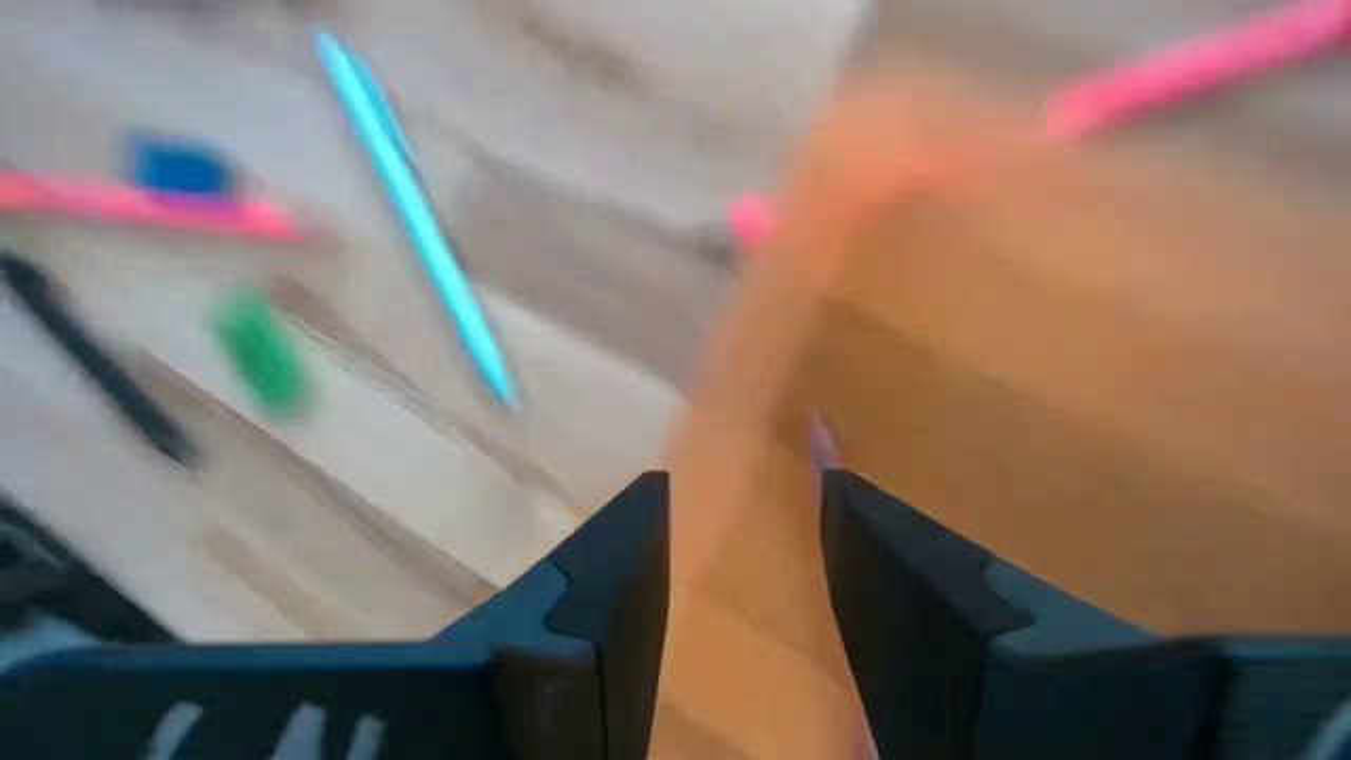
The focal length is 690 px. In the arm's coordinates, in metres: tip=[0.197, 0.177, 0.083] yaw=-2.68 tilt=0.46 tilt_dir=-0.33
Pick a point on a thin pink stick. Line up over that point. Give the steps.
Thin pink stick: at (1278, 39)
Spot straight below the gripper: (834, 436)
Offset right in the image ≈ 0.105 m
Offset up in the image ≈ 0.101 m
Image right, in the arm's axes = (cos(yaw), sin(yaw)) = (cos(-2.68), sin(-2.68)) = (-0.895, -0.445)
Image up, in the arm's axes = (-sin(yaw), cos(yaw)) = (0.445, -0.895)
Move = offset right × image right + offset up × image up = 0.105 × (-0.895, -0.445) + 0.101 × (0.445, -0.895) = (-0.049, -0.137) m
Target = tip + move = (0.197, 0.177) + (-0.049, -0.137) = (0.148, 0.040) m
Distance to move = √((-0.049)² + (-0.137)²) = 0.145 m
Lined up to begin with (within 0.02 m)? 0.145 ≥ 0.02, so no
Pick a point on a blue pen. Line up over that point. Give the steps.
Blue pen: at (349, 74)
Spot straight below the gripper: (834, 436)
Offset right in the image ≈ -0.171 m
Offset up in the image ≈ 0.122 m
Image right, in the arm's axes = (cos(yaw), sin(yaw)) = (cos(-2.68), sin(-2.68)) = (-0.895, -0.445)
Image up, in the arm's axes = (-sin(yaw), cos(yaw)) = (0.445, -0.895)
Move = offset right × image right + offset up × image up = -0.171 × (-0.895, -0.445) + 0.122 × (0.445, -0.895) = (0.207, -0.033) m
Target = tip + move = (0.197, 0.177) + (0.207, -0.033) = (0.404, 0.144) m
Distance to move = √(0.207² + (-0.033)²) = 0.210 m
Lined up to begin with (within 0.02 m)? 0.210 ≥ 0.02, so no
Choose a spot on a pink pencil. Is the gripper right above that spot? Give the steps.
Pink pencil: at (39, 197)
Spot straight below the gripper: (834, 436)
Offset right in the image ≈ -0.327 m
Offset up in the image ≈ 0.088 m
Image right, in the arm's axes = (cos(yaw), sin(yaw)) = (cos(-2.68), sin(-2.68)) = (-0.895, -0.445)
Image up, in the arm's axes = (-sin(yaw), cos(yaw)) = (0.445, -0.895)
Move = offset right × image right + offset up × image up = -0.327 × (-0.895, -0.445) + 0.088 × (0.445, -0.895) = (0.332, 0.067) m
Target = tip + move = (0.197, 0.177) + (0.332, 0.067) = (0.529, 0.244) m
Distance to move = √(0.332² + 0.067²) = 0.339 m
Lined up (within 0.02 m)? 0.339 ≥ 0.02, so no
